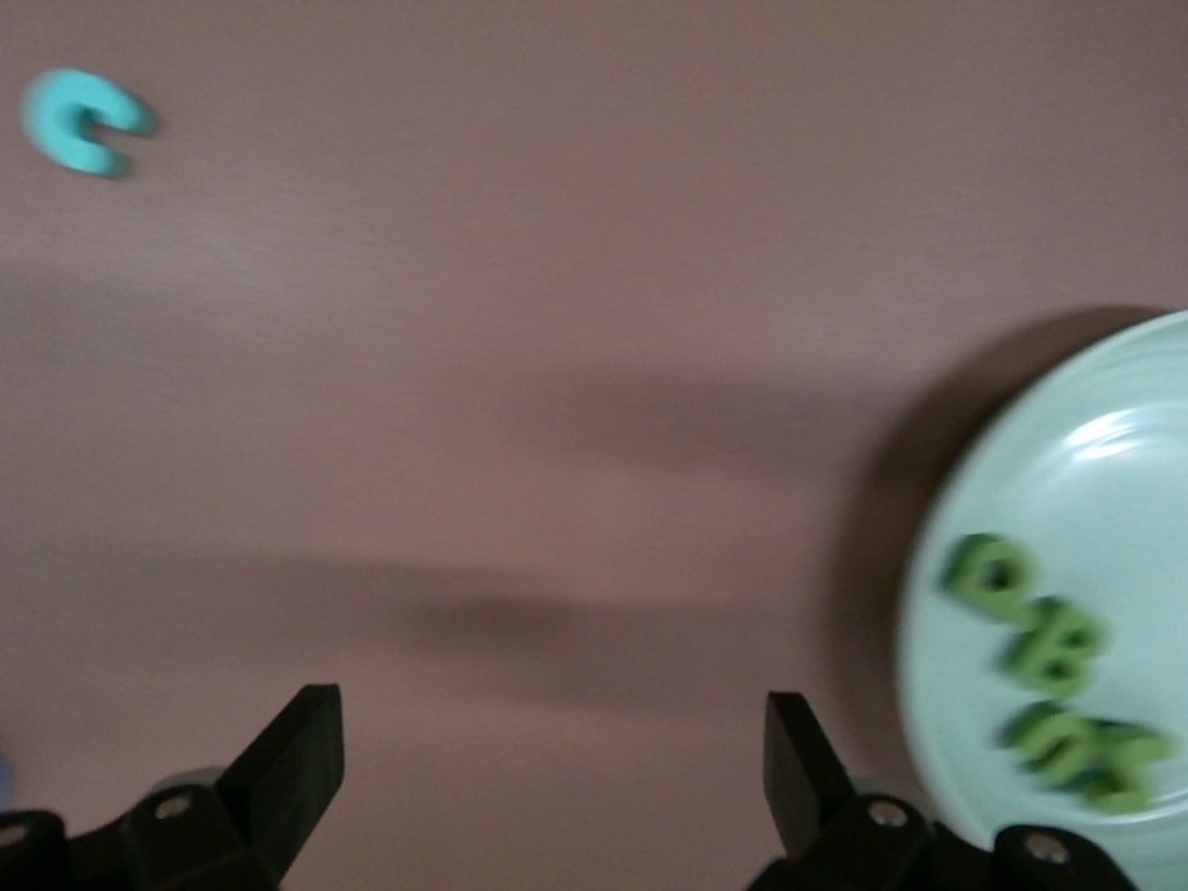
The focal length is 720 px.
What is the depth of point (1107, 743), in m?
0.242
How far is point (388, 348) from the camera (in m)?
0.212
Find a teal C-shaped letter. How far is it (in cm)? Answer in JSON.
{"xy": [78, 123], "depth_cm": 19.3}
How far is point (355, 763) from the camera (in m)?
0.231
